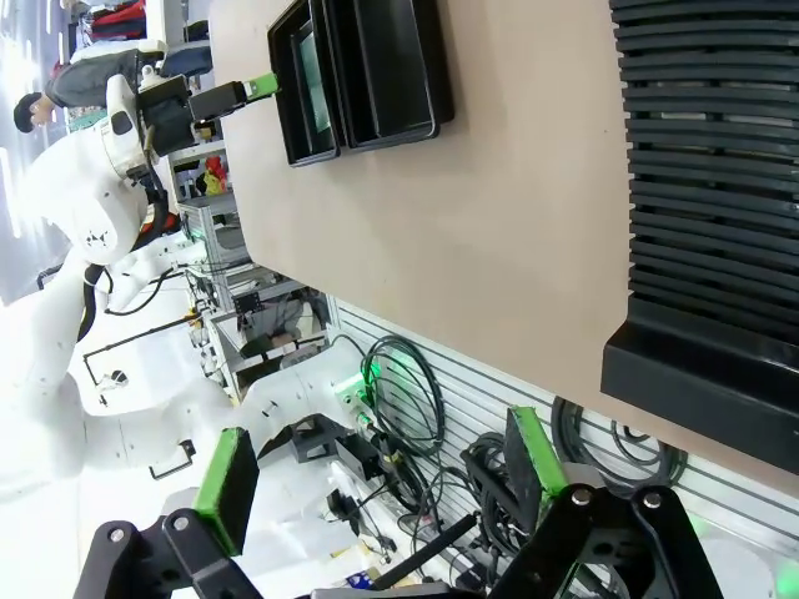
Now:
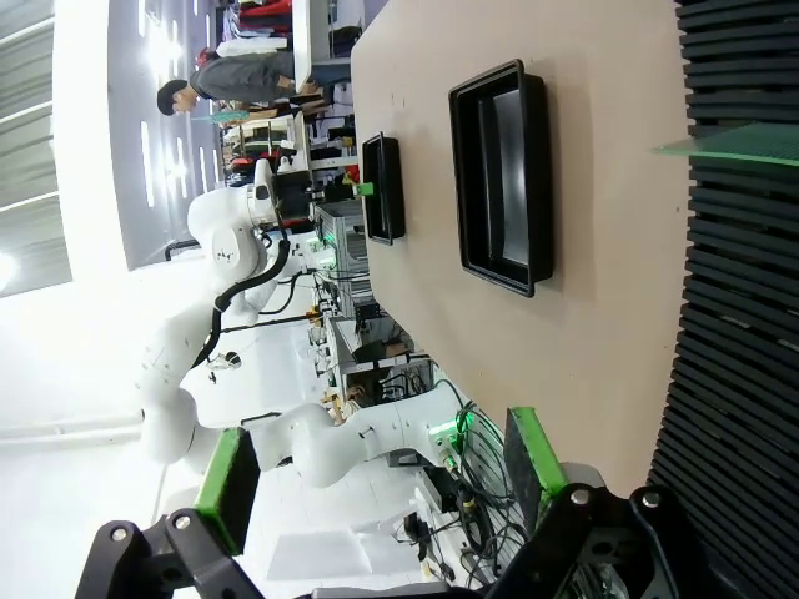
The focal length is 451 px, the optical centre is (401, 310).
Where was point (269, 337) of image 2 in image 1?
[150, 348]
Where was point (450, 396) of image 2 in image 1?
[349, 349]
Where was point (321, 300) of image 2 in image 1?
[197, 300]
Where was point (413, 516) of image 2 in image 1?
[336, 493]
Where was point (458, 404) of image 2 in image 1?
[360, 355]
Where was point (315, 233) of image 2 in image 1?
[182, 233]
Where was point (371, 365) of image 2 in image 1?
[260, 357]
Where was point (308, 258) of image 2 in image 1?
[178, 255]
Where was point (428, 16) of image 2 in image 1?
out of view
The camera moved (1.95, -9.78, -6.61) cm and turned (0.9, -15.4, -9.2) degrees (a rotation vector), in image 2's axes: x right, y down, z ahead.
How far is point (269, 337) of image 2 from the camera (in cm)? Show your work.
In image 1: (150, 348)
Lens distortion: too large to triangulate
Estimated depth ≈ 275.6 cm
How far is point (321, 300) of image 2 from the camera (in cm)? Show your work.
In image 1: (197, 300)
Lens distortion: too large to triangulate
Estimated depth ≈ 295.6 cm
